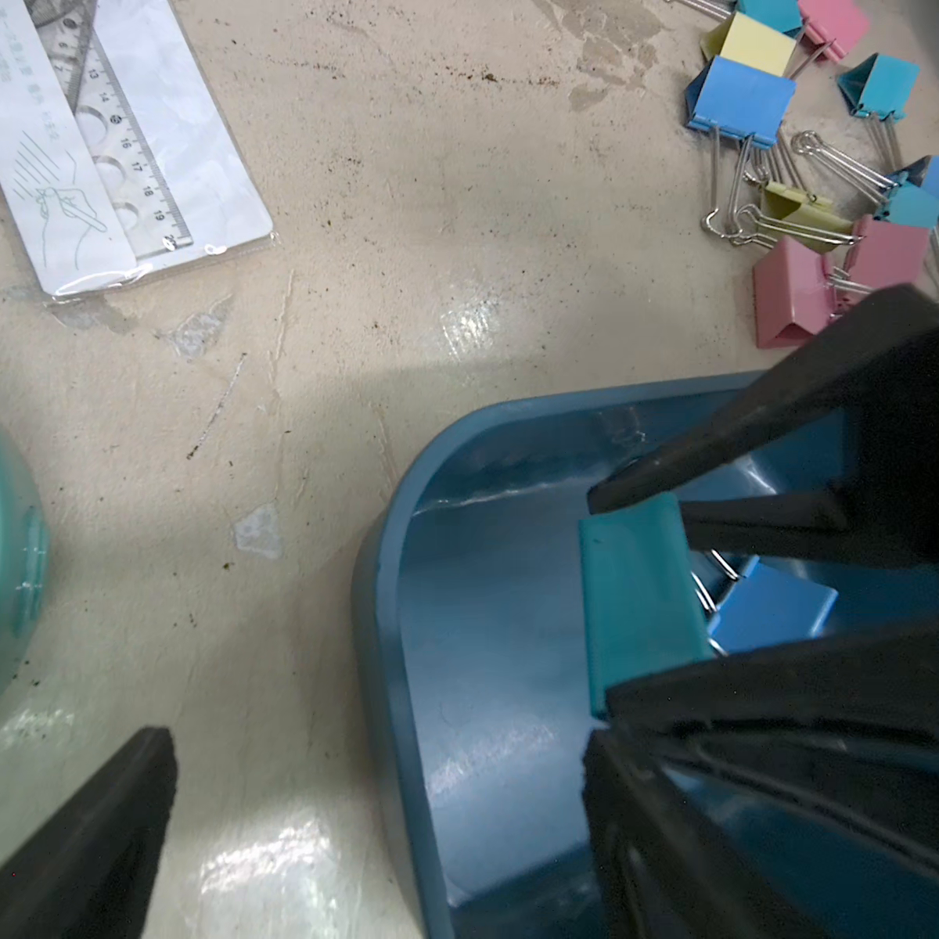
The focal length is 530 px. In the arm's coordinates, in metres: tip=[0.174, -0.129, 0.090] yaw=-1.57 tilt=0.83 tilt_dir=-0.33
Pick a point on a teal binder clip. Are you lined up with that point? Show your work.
Teal binder clip: pixel (634, 601)
Spot straight below the gripper: (314, 704)
Error right in the picture ≈ 0.061 m
Error up in the picture ≈ 0.027 m
Picture right, in the arm's axes = (cos(yaw), sin(yaw)) = (cos(-1.57), sin(-1.57)) = (0.001, -1.000)
Picture up, in the arm's axes = (-sin(yaw), cos(yaw)) = (1.000, 0.001)
Move = error right · picture right + error up · picture up = 0.061 · (0.001, -1.000) + 0.027 · (1.000, 0.001) = (0.027, -0.061) m
Target = tip + move = (0.174, -0.129) + (0.027, -0.061) = (0.201, -0.190) m
Length of the move = √(0.027² + (-0.061)²) = 0.067 m
Lined up (within 0.02 m)? 0.067 ≥ 0.02, so no
